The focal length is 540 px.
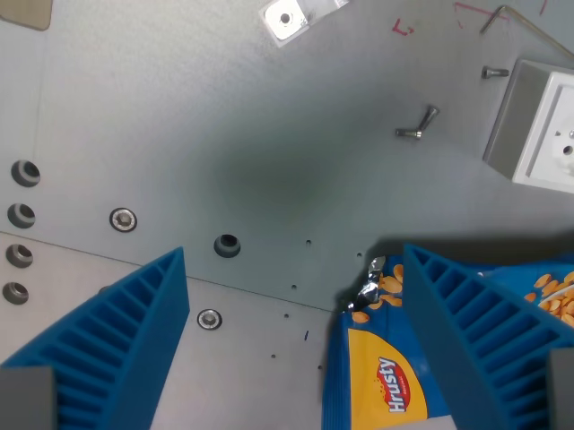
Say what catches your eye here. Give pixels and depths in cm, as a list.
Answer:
- Hrusty snack bag (386, 376): 38.2 cm
- metal table (269, 134): 33.9 cm

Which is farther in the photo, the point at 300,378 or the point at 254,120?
the point at 300,378

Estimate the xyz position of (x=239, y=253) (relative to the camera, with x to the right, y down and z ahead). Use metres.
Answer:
(-0.033, 0.018, 0.374)

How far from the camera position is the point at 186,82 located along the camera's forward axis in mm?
325

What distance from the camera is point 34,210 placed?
14.16 inches

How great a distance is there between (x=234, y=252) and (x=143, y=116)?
10.7 cm

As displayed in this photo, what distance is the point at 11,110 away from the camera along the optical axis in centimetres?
33.2

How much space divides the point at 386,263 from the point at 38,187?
22.8 cm

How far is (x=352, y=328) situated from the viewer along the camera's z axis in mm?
363

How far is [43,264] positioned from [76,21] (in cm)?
16.4

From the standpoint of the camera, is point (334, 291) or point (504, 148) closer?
point (504, 148)

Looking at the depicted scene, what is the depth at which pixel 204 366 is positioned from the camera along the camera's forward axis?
0.41m

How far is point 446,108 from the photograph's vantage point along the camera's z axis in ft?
1.09

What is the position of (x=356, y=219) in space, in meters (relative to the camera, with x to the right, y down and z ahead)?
(0.046, -0.006, 0.363)

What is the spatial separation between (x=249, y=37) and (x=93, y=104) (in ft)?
0.34

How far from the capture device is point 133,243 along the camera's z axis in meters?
0.37

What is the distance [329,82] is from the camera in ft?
1.07

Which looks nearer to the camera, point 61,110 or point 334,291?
point 61,110
